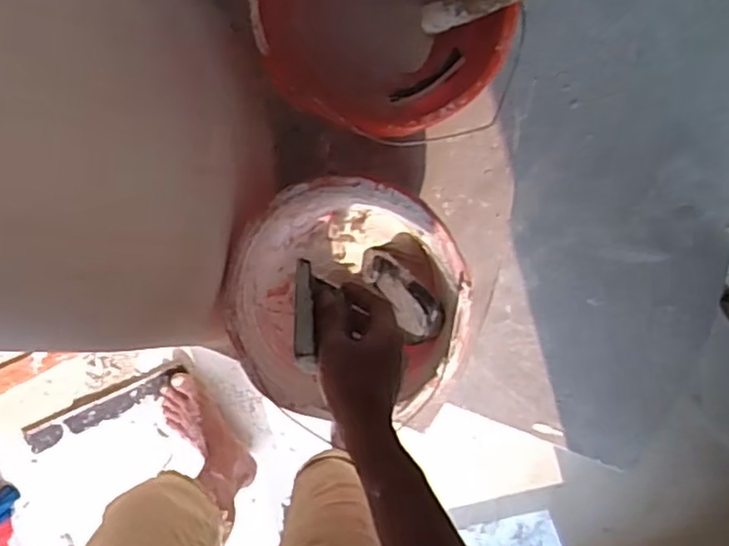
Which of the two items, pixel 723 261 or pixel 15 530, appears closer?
pixel 723 261

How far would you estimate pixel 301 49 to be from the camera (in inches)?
27.56

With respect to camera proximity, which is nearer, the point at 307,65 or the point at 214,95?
the point at 214,95

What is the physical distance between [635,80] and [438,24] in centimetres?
37.5

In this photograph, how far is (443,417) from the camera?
121.7 centimetres

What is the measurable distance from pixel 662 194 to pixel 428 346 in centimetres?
46.1

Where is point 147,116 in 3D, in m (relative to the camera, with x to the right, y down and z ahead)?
(-0.168, -0.122, 0.508)

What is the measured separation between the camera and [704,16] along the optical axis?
2.883ft

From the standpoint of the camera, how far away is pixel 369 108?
680 millimetres

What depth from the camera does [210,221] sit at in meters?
0.623

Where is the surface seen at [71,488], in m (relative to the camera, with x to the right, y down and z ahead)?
(-0.579, 0.425, 1.295)

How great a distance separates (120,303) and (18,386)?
2.919ft

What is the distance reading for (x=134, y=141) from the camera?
1.634 ft

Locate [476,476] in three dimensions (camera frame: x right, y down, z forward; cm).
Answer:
(20.9, 37.9, 122.2)

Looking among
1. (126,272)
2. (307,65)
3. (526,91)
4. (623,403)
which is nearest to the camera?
(126,272)

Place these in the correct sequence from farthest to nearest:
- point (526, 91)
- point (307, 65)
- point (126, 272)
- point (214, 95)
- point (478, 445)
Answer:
point (478, 445) > point (526, 91) > point (307, 65) > point (214, 95) > point (126, 272)

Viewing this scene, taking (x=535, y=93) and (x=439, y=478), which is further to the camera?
(x=439, y=478)

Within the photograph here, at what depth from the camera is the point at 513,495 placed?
4.013 ft

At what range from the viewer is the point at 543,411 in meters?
0.974

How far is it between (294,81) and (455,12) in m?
0.180

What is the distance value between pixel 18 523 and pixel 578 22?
1.355 meters

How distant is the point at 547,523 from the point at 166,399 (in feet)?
2.439

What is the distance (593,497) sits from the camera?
3.977 feet
